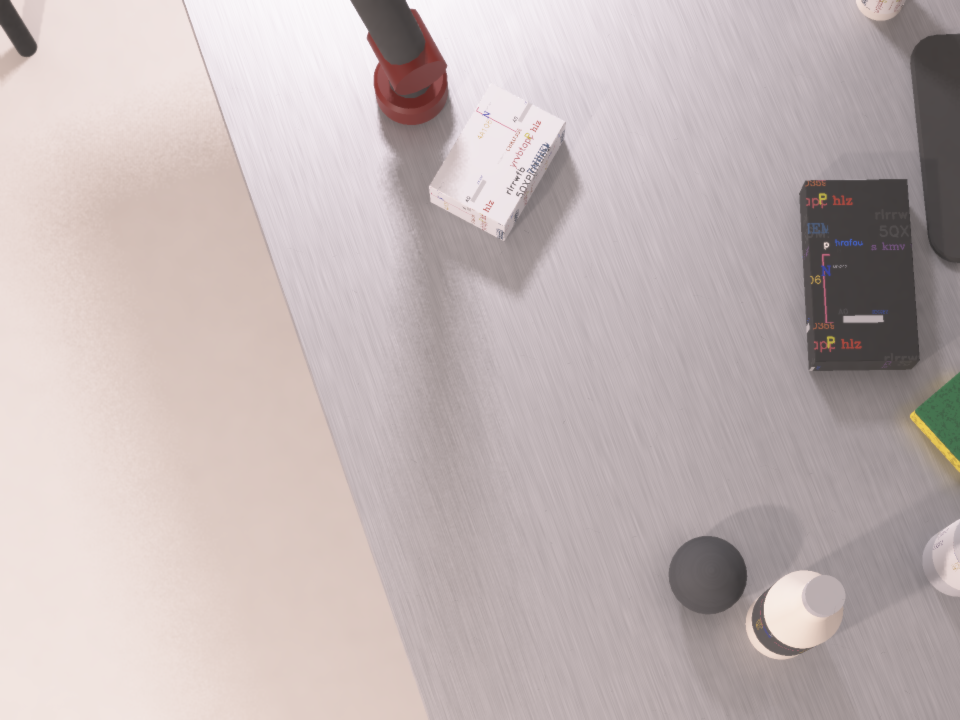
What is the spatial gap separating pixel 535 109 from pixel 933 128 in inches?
14.48

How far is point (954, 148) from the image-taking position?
1.697 metres

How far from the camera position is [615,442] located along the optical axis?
1.647 meters

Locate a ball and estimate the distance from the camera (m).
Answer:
(707,575), 1.552 m

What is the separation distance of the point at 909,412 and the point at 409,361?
449 mm

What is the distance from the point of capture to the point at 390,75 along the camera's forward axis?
1620mm

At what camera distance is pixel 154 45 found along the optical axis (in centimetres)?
253.0

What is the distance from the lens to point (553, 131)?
65.67 inches

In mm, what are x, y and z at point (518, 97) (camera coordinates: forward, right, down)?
(1676, 35, -238)

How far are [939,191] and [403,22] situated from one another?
0.522 metres

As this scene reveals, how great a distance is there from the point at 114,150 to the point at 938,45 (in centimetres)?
120.1

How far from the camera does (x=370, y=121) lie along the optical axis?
1.721 m

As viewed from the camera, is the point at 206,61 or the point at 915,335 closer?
the point at 915,335

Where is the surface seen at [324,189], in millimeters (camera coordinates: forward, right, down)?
(1706, -143, -157)

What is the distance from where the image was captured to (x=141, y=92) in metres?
2.514

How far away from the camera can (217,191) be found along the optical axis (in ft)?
8.136
